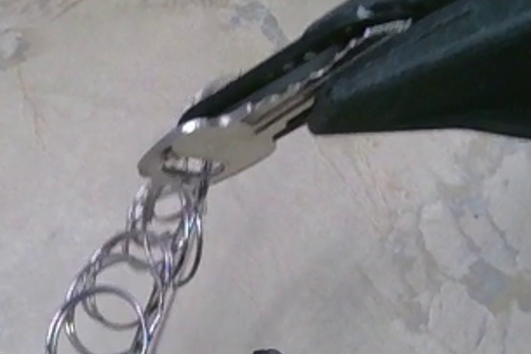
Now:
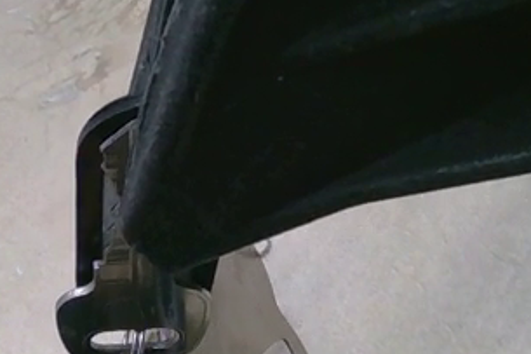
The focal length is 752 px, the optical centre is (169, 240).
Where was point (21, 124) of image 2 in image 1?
out of view
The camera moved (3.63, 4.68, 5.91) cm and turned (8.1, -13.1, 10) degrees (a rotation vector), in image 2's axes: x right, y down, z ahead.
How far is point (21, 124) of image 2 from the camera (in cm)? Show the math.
Match in image 1: out of view, so can't triangulate
Depth ≈ 34.9 cm
